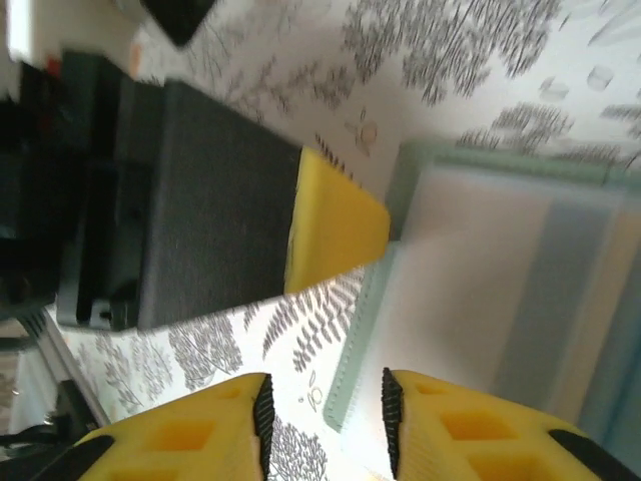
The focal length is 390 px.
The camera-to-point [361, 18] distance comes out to 15.3 cm.
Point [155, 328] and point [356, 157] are 9.5 cm apart.
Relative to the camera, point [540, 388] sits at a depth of 10.0 cm.
